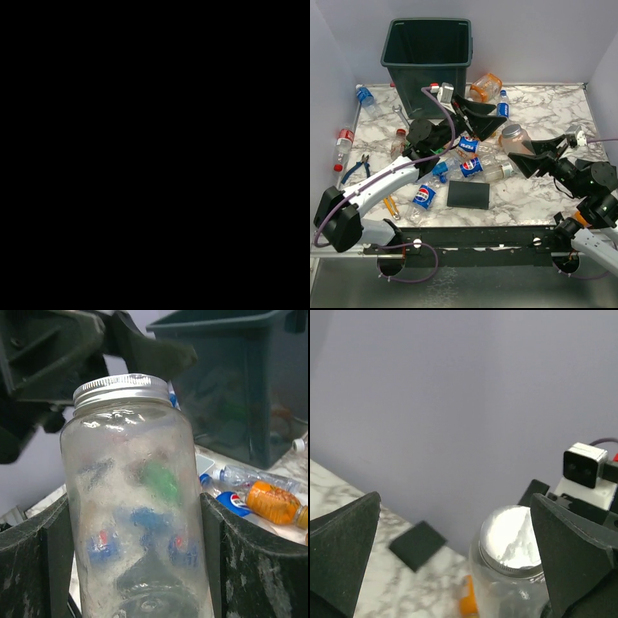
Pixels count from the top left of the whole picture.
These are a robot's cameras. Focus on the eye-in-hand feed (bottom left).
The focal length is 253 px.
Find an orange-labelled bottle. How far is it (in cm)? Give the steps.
Position in the image: (276, 502)
Endpoints: (272, 522), (287, 492)
Apparent size = √((287 - 272)² + (522 - 492)²) = 34 px
True size ≈ 6.3 cm
Distance = focal length · true size / apparent size = 253 · 6.3 / 34 = 46.9 cm
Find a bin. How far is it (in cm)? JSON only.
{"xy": [247, 374], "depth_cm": 44.5}
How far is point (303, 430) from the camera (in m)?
0.624
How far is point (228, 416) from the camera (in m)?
0.555
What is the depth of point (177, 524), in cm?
10.7
